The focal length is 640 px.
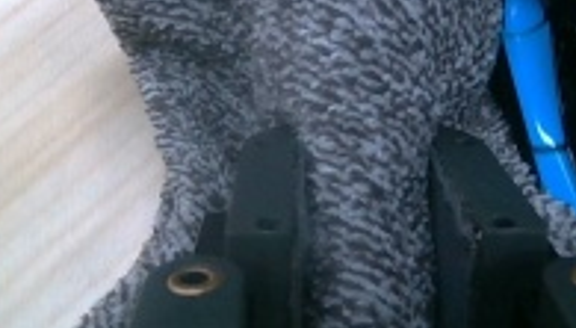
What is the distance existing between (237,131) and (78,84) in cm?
5.9

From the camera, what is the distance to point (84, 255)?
0.413 ft

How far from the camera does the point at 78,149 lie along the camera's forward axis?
0.135 metres

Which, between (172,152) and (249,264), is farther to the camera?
(172,152)

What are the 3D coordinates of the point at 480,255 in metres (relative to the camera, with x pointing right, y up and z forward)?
(0.021, -0.010, 0.069)

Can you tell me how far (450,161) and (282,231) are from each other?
26 mm

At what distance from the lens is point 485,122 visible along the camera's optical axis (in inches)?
4.04

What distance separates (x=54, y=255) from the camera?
126 millimetres

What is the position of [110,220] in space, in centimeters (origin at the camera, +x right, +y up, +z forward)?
(-3.5, -1.1, 12.9)

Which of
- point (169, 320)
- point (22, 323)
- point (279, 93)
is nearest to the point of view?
point (169, 320)

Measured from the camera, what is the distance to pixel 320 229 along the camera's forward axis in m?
0.080

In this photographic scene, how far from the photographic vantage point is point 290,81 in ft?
0.272

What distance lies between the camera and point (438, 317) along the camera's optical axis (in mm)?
80

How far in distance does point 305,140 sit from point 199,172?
0.023 meters

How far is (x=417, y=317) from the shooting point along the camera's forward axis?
0.259 ft

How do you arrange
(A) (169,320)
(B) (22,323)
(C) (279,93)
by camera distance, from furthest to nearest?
(B) (22,323) > (C) (279,93) > (A) (169,320)

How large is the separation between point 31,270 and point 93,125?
3.2cm

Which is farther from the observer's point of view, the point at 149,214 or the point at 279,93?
the point at 149,214

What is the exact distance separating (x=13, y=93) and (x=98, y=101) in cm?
1.9

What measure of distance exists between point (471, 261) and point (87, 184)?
87mm

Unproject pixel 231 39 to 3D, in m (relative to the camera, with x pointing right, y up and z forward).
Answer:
(-0.008, 0.018, 0.093)

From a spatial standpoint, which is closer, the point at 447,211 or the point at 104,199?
the point at 447,211

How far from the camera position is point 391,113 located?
0.265ft
